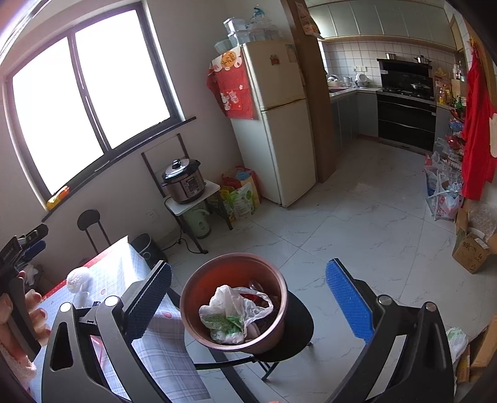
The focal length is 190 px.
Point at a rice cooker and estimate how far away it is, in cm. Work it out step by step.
Pixel: (183, 181)
Endpoints: (163, 185), (202, 176)
Size in pixels = sqrt((202 - 163)**2 + (185 - 176)**2) = 40 px
Actual size ~ 27.8 cm
Distance from the camera = focal length * actual size / size in pixels = 190 * 27.8 / 40 = 132.1 cm
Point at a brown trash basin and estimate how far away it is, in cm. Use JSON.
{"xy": [232, 269], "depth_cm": 50.6}
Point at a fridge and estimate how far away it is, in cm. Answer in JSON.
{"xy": [275, 142], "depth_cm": 131.7}
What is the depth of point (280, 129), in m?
1.302
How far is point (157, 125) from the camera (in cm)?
144.0
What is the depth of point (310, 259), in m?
1.206
